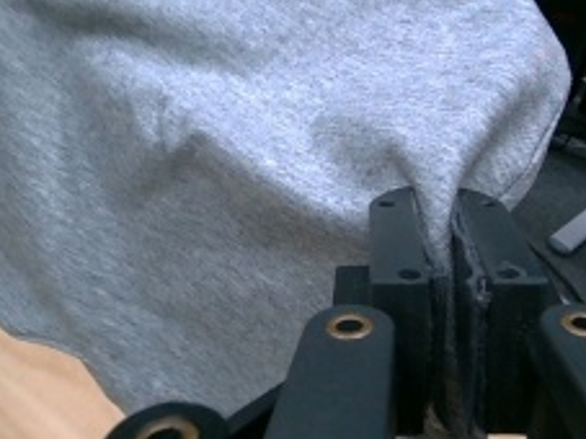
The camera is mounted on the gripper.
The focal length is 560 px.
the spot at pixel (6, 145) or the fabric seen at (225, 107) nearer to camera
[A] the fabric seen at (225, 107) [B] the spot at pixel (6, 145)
[A]
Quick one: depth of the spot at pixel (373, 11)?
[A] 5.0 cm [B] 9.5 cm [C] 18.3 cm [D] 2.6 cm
[C]
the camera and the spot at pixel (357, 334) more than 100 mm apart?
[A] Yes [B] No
[B]
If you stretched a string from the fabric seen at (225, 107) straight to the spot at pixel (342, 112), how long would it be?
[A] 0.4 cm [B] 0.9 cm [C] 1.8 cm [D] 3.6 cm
[D]
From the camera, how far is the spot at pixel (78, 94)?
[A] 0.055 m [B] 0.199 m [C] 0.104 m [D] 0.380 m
[B]
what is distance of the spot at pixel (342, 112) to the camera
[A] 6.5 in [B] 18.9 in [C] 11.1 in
[A]
